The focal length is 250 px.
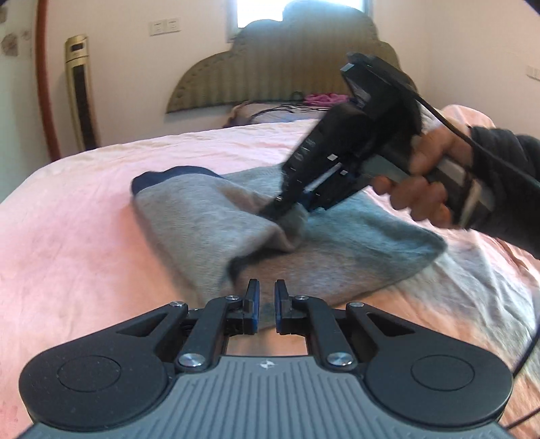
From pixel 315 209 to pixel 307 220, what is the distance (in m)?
0.01

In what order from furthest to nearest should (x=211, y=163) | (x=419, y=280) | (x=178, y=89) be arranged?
(x=178, y=89)
(x=211, y=163)
(x=419, y=280)

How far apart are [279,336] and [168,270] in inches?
4.86

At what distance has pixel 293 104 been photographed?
1324mm

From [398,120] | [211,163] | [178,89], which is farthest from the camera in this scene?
[178,89]

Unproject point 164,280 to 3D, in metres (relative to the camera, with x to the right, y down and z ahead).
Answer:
(-0.094, 0.052, 0.217)

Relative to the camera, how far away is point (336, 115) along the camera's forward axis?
0.17 m

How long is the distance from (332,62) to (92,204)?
5.504 feet

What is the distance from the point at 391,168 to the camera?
185 millimetres

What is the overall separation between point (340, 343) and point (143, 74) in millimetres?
1519

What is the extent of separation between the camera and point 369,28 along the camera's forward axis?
1333 millimetres

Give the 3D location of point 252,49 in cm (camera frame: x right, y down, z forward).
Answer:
(-8.1, -101.9, 122.9)

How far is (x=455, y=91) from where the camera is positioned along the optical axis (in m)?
1.46

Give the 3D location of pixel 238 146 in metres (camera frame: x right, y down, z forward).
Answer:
(-0.062, -0.172, 0.545)

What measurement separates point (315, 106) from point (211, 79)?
2.045 ft

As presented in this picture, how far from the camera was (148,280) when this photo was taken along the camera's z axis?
0.22m

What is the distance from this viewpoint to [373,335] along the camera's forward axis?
2.66 inches

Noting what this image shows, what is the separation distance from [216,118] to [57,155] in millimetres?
1029

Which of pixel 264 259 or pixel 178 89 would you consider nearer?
pixel 264 259

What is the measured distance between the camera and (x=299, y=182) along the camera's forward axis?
0.708 ft

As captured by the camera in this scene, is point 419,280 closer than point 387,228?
Yes

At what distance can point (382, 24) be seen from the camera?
4.467ft

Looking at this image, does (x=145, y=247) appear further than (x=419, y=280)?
Yes
